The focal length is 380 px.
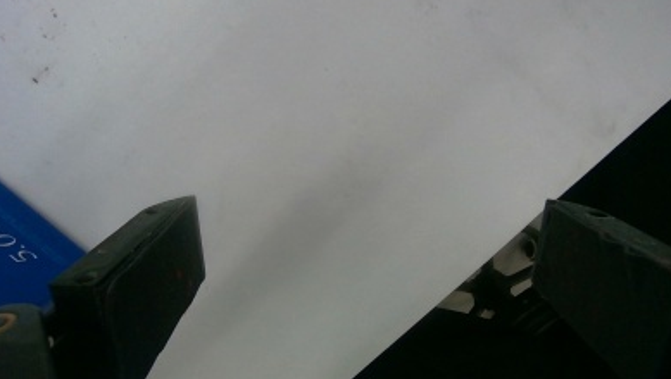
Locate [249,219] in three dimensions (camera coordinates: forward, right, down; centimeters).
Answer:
(19.4, -4.5, 1.6)

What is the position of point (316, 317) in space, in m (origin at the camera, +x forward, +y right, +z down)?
(0.207, -0.011, 0.071)

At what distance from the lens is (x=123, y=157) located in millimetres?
182

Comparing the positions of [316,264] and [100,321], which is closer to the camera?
[100,321]

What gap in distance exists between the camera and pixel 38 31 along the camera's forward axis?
0.17 m

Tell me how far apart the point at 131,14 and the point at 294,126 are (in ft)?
0.30

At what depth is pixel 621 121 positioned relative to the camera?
0.20 m

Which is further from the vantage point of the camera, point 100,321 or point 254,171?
point 254,171

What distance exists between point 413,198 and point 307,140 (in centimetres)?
6.4

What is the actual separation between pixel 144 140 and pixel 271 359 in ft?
0.45

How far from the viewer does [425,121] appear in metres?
0.19

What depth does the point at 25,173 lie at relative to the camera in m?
0.18

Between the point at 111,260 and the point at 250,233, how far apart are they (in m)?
0.13

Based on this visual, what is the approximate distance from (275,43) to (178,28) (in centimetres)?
4.6

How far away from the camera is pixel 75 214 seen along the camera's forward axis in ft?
0.60

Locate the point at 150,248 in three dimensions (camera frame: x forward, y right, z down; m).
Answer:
(0.070, -0.035, 0.011)

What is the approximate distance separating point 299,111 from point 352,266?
0.09 metres

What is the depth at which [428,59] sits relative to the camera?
188 millimetres

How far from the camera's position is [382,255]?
8.02 inches

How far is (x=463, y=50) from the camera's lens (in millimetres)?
189
